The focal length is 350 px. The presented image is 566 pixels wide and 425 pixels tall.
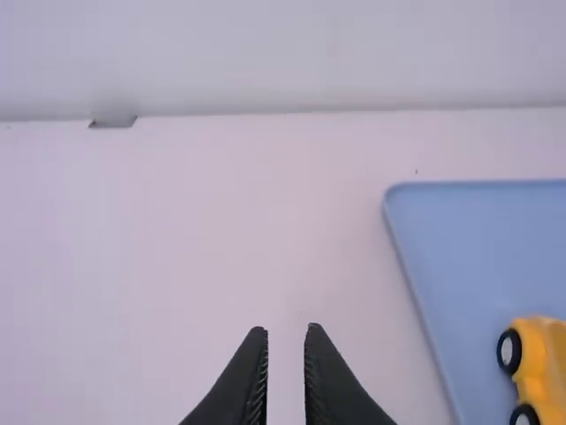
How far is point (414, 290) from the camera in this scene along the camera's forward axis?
0.278 metres

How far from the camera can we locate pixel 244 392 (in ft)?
0.198

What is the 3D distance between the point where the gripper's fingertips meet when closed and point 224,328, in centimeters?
18.0

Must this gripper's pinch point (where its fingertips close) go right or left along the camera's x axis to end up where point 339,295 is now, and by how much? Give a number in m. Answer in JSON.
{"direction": "right", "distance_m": 0.044}

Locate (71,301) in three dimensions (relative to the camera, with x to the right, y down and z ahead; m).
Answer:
(-0.174, 0.069, 0.281)

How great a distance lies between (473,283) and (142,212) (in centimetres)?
31.8

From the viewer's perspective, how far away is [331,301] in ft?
0.911

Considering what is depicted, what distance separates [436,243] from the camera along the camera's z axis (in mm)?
318

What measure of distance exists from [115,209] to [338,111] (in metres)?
0.360

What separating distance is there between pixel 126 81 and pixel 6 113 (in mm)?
208

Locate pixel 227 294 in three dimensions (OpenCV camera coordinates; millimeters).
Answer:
(-46, 64, 284)

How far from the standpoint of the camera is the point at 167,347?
250mm

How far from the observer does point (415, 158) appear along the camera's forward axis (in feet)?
1.406

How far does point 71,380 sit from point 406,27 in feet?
1.774

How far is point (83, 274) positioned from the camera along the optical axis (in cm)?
30.1

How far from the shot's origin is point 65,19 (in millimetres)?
456

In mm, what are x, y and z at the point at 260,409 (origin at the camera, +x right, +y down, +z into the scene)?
(-5, 42, 74)

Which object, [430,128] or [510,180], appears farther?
[430,128]

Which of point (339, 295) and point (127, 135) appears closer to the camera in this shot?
point (339, 295)

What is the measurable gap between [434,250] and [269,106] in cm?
34.6

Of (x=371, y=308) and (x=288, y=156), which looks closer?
(x=371, y=308)

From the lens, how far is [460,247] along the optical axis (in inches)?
12.35

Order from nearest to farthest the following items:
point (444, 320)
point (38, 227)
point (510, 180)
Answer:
point (444, 320) < point (38, 227) < point (510, 180)

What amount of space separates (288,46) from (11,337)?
45.3 centimetres

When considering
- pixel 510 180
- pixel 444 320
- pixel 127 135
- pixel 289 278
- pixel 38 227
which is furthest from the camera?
pixel 127 135

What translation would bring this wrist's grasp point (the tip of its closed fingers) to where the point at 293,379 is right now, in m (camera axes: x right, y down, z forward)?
(0.005, 0.075, 0.138)

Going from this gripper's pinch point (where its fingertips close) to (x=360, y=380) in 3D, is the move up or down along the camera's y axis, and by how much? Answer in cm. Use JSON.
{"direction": "down", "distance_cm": 7.5}
